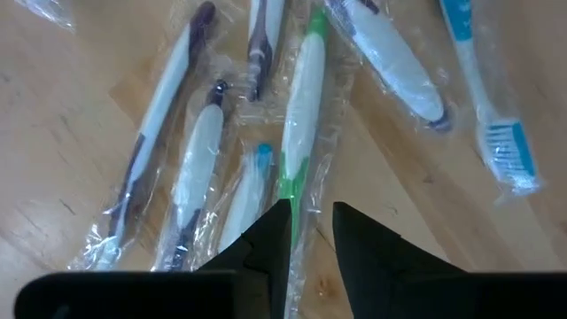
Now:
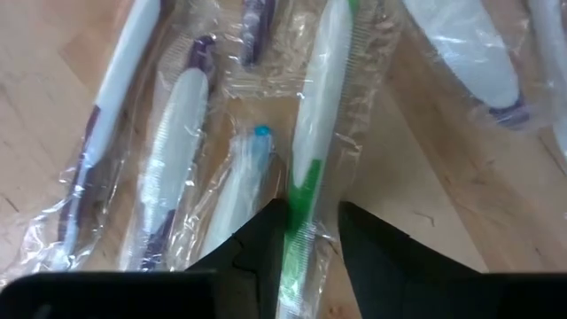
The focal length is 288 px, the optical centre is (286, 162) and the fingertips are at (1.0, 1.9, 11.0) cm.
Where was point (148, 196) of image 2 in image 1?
[180, 199]
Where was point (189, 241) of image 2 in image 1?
[209, 233]
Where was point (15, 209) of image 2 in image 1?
[72, 213]
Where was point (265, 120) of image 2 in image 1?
[266, 141]
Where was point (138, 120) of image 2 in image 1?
[172, 144]
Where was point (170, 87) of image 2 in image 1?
[195, 118]
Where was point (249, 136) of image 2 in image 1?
[255, 153]
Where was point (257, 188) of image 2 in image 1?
[262, 191]
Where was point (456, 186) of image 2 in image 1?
[412, 184]
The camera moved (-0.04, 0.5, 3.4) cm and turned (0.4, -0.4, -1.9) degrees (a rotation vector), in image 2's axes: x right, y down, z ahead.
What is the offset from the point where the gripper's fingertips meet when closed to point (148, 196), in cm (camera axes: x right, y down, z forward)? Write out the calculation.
In image 1: (180, 199)
Lens distortion: small
Without the rotation = (180, 199) rotated by (-0.4, 0.4, 1.9) degrees = (181, 197)
Shift in x = 181 - 148 = 33 px
Pixels from centre = 181 - 286 = -105 px
Depth = (focal length × move right - pixels from centre × move ahead) / shift = (288 × (-0.04) - (-105) × 3.4) / 33 = (-11.52 - (-357)) / 33 = 345.48 / 33 = 10.5 cm
Right of the camera = (x - centre x) × depth / focal length = (148 - 286) × 10.5 / 288 = -5.0 cm
Down from the camera = (y - centre y) × depth / focal length = (196 - 162) × 10.5 / 288 = 1.2 cm
Offset = (right, down, depth) - fingertips = (-5.0, 1.2, 10.5) - (1.0, 1.9, 11.0) = (-6.0, -0.7, -0.5) cm
Would closing now pinch that exact spot? no
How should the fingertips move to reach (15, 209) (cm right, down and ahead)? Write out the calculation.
In image 1: (72, 213)
Lens distortion: small
Without the rotation = (72, 213) rotated by (-0.4, 0.4, 1.9) degrees = (73, 208)
Shift in x = 73 - 15 = 58 px
Pixels from centre = 73 - 286 = -213 px
Depth = (focal length × move right - pixels from centre × move ahead) / shift = (288 × (-0.04) - (-213) × 3.4) / 58 = (-11.52 - (-724.2)) / 58 = 712.68 / 58 = 12.3 cm
Right of the camera ≈ -11.7 cm
Down from the camera ≈ 2.1 cm
Offset = (right, down, depth) - fingertips = (-11.7, 2.1, 12.3) - (1.0, 1.9, 11.0) = (-12.7, 0.2, 1.3) cm
Would closing now pinch that exact spot? no
